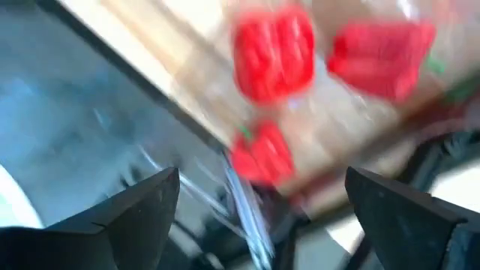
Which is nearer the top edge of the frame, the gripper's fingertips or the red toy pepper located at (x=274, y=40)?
The red toy pepper located at (x=274, y=40) is closer to the top edge than the gripper's fingertips.
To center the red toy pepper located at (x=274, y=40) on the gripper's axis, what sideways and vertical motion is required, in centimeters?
It's 1.2 cm right and 5.9 cm up in the gripper's frame.
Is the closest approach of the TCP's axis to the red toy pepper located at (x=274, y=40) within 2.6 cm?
no
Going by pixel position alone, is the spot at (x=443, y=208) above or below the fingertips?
The spot at (x=443, y=208) appears below the fingertips in the picture.
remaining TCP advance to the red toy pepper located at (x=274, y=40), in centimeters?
10.1 cm from the fingertips.
